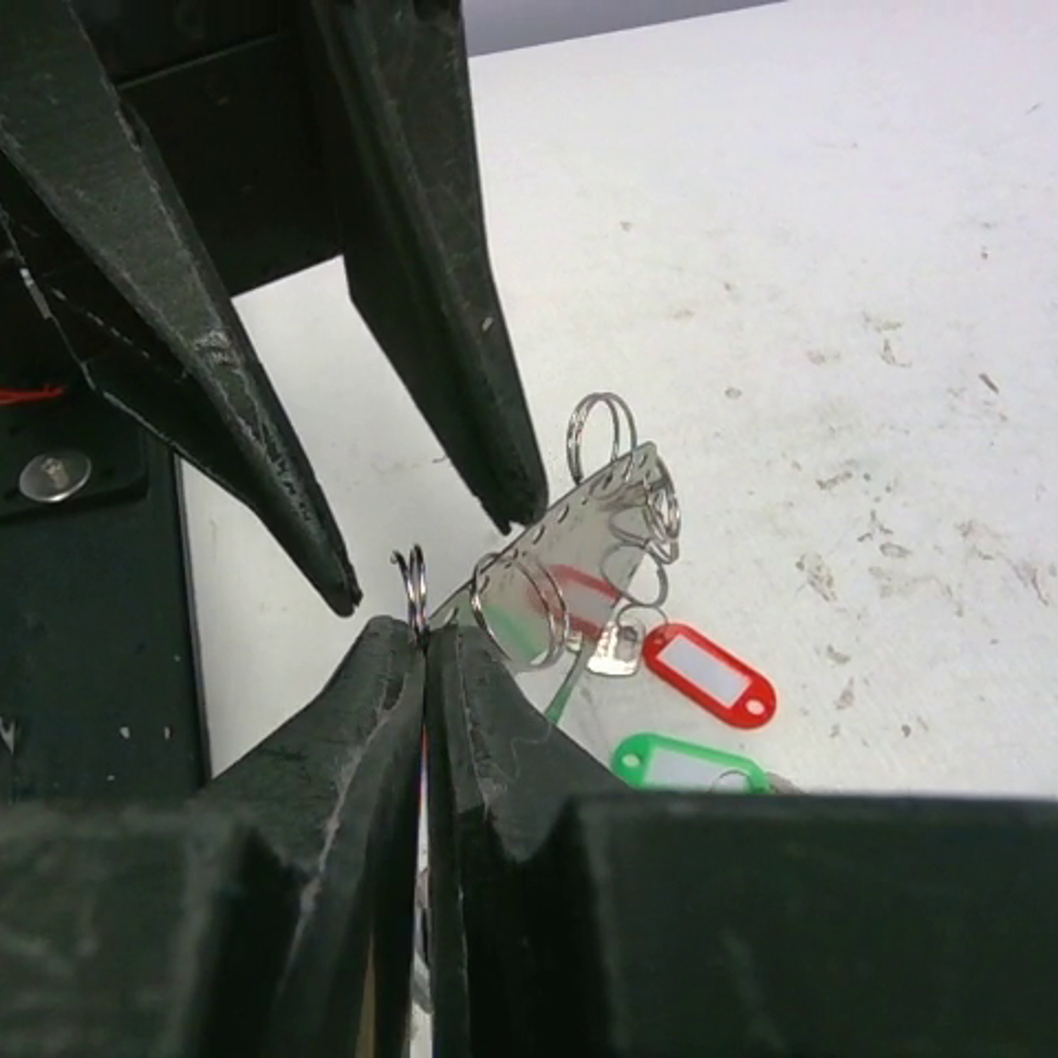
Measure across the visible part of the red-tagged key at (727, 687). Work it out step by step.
Actual size ~ 4.9 cm
Edge pixels: (648, 635), (771, 717)
Apparent size = sqrt((771 - 648)**2 + (717 - 635)**2) = 148 px
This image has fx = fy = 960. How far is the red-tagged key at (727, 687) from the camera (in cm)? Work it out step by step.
Depth = focal length * actual size / apparent size = 960 * 4.9 / 148 = 31.8 cm
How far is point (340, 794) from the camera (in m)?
0.081
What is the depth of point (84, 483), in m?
0.397
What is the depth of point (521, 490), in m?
0.150
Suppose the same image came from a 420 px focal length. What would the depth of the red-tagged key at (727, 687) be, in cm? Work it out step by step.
Depth = focal length * actual size / apparent size = 420 * 4.9 / 148 = 13.9 cm
